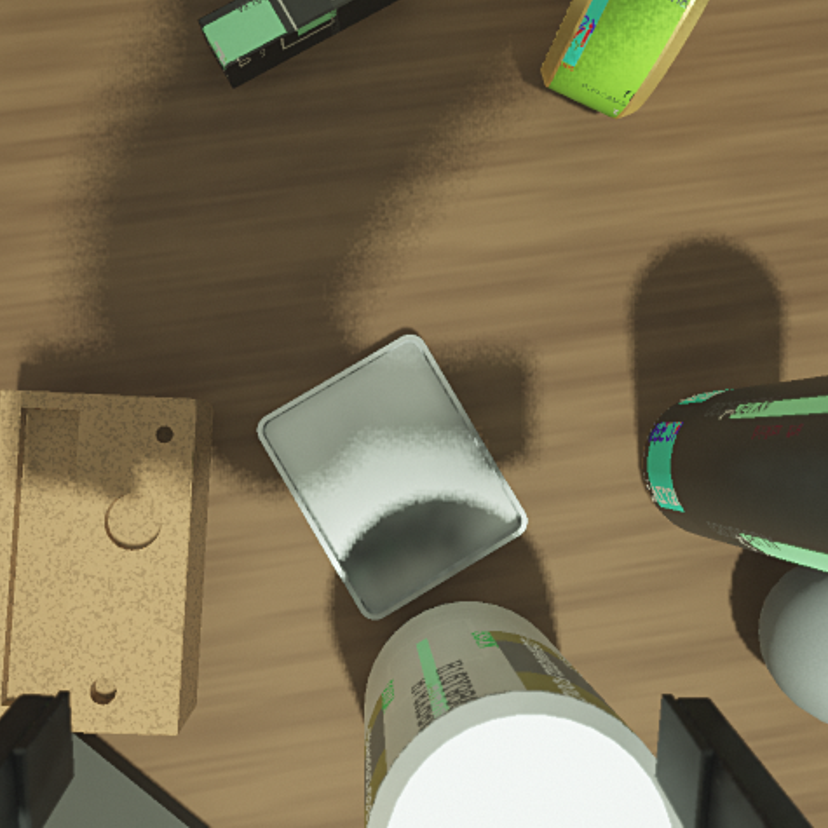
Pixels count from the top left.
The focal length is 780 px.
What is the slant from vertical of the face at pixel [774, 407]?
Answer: 0 deg.
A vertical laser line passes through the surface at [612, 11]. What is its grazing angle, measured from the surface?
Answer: 37 deg.
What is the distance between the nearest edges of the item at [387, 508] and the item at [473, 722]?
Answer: 0.007 meters.
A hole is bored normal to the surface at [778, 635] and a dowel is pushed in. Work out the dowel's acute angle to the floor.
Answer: 8 deg.
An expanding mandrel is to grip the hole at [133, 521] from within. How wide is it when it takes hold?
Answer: 0.019 meters.
